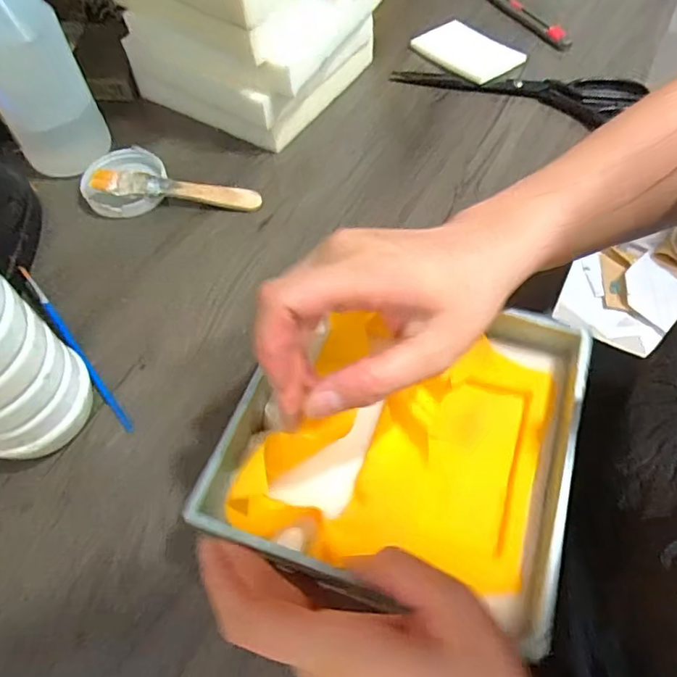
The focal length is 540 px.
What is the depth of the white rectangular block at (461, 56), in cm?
56.2
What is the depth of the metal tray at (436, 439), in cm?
30.9
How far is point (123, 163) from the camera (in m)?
0.456
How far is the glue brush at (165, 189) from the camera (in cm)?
45.3
